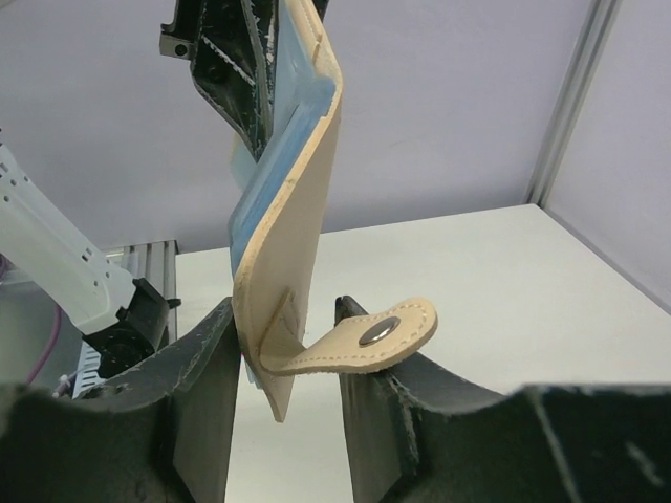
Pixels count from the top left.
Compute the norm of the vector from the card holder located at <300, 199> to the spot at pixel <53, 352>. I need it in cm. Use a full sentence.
In the real scene, the card holder located at <300, 199> and the spot at pixel <53, 352> are separated by 62.1 cm, point to point.
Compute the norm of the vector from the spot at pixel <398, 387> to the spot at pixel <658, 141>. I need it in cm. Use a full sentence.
In the real scene, the spot at pixel <398, 387> and the spot at pixel <658, 141> are separated by 80.6 cm, point to point.
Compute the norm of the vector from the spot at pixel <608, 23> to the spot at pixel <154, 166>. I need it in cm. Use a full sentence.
In the real scene, the spot at pixel <608, 23> and the spot at pixel <154, 166> are separated by 75.3 cm, point to point.
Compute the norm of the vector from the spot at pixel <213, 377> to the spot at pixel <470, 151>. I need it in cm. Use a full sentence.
In the real scene, the spot at pixel <213, 377> and the spot at pixel <470, 151> are separated by 84.3 cm, point to point.
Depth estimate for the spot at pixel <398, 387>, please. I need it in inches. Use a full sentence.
The spot at pixel <398, 387> appears at a camera distance of 3.1 in.
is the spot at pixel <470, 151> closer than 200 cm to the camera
Yes.
